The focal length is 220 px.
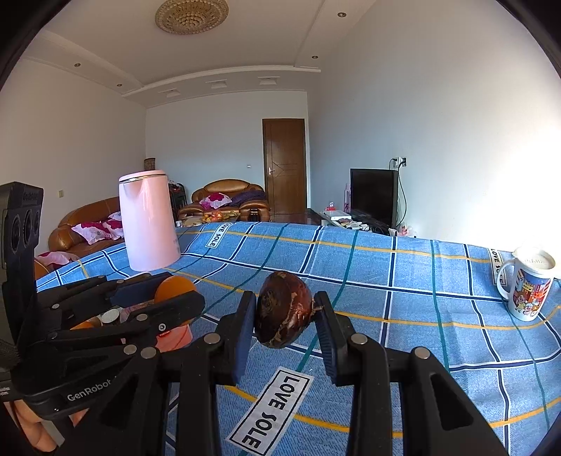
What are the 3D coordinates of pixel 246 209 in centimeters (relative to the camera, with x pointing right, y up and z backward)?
(-57.8, 50.2, -336.0)

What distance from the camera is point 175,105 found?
3476mm

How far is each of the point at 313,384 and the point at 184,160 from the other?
4.64 m

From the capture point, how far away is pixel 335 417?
0.427 ft

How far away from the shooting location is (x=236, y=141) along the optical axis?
3.97 metres

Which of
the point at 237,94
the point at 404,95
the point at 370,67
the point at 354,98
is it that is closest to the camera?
the point at 404,95

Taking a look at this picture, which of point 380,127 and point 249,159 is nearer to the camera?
point 380,127

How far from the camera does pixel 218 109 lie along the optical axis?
3.69 meters

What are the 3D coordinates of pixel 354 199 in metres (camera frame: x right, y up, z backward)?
(0.723, 0.431, -2.072)

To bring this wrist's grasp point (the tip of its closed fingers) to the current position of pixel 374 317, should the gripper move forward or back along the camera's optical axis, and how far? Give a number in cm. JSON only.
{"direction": "forward", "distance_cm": 12.4}

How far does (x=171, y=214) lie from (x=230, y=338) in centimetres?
45.9

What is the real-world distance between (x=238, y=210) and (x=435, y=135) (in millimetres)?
2820

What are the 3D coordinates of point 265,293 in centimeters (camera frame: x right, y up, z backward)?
(-0.9, -2.7, -11.1)

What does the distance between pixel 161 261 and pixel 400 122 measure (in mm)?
1826

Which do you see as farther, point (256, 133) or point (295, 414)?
point (256, 133)

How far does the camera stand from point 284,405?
14.7 centimetres

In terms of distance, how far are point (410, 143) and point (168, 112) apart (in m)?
4.52

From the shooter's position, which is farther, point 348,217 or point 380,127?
point 348,217

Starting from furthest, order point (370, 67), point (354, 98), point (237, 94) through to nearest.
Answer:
1. point (237, 94)
2. point (354, 98)
3. point (370, 67)

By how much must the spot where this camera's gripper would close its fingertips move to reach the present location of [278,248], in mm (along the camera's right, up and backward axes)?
(-10, 24, -301)

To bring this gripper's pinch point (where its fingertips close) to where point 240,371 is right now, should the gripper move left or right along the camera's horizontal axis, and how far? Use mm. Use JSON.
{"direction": "left", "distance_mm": 18}

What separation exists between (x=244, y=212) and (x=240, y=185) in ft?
2.53

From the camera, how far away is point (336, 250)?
15.43 inches

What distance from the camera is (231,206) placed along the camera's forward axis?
3.42 meters

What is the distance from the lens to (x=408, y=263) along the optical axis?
1.076ft

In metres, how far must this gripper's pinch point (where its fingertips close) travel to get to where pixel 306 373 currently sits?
0.11

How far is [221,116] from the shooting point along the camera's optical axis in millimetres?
3749
